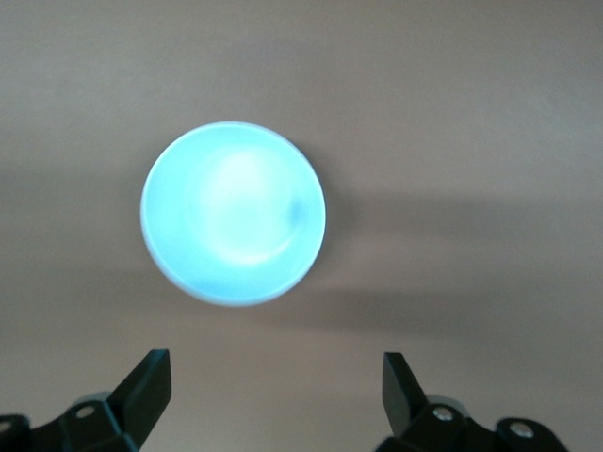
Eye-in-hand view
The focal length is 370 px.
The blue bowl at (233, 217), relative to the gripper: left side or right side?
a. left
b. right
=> a
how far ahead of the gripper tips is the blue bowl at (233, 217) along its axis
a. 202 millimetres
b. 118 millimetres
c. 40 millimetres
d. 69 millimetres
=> b
